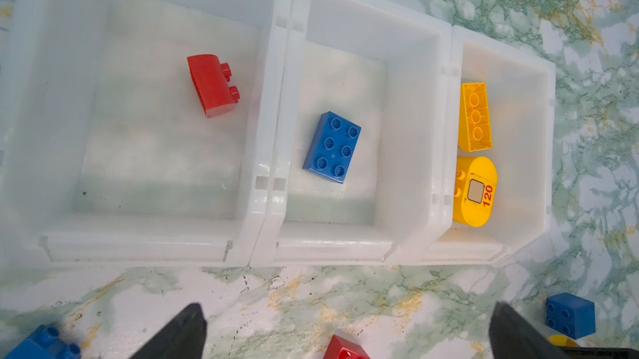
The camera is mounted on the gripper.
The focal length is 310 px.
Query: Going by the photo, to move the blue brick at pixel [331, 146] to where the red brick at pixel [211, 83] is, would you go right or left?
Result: left
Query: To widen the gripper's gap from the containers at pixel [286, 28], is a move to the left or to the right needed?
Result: right
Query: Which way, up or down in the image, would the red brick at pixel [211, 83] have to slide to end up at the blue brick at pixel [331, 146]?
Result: down
